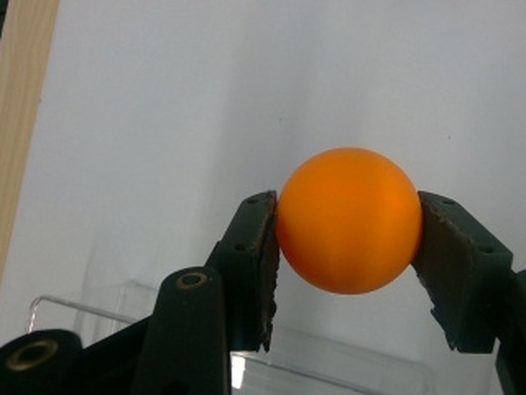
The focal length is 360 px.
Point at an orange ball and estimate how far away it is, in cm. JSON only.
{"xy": [347, 206], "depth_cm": 7.6}
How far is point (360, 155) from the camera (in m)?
0.09
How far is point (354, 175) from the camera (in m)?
0.08
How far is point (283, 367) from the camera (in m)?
0.27
